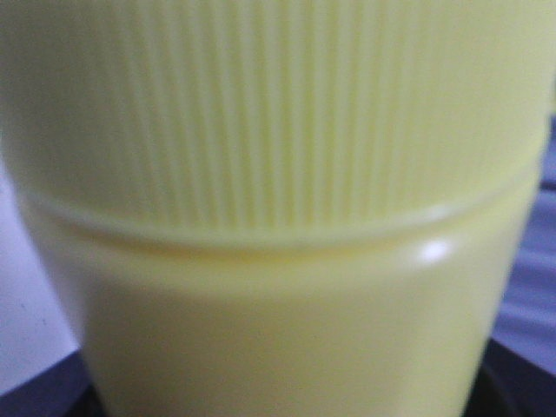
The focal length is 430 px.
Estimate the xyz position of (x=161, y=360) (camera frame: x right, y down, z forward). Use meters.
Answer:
(-0.017, 0.023, 0.062)

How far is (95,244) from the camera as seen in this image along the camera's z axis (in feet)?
0.215

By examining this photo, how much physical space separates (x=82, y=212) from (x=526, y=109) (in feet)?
0.215

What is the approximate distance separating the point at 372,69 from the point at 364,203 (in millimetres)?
22

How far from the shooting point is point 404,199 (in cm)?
7.3

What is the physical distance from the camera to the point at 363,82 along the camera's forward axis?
0.071 metres

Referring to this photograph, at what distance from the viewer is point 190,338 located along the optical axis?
6.2 cm

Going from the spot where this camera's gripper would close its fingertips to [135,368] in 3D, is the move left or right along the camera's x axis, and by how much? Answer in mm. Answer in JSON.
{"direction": "left", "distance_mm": 23}

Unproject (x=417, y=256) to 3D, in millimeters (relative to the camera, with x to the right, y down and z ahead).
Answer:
(22, 9, 67)

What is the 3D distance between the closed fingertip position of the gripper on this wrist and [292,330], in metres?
0.060

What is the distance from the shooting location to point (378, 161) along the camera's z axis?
0.074 metres

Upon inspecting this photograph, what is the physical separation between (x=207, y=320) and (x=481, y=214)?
0.047m

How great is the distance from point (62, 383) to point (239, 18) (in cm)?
6.1

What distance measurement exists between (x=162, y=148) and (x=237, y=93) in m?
0.017

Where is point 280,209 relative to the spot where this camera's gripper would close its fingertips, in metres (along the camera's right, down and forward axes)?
(-0.002, -0.030, -0.045)

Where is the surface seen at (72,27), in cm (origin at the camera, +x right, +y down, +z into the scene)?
(-2.2, -1.9, 4.8)

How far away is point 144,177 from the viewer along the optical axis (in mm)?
63

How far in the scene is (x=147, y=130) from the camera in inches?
2.25

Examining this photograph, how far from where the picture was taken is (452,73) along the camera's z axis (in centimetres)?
6.2

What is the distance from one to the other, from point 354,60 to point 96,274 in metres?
0.051

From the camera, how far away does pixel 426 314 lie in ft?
0.212
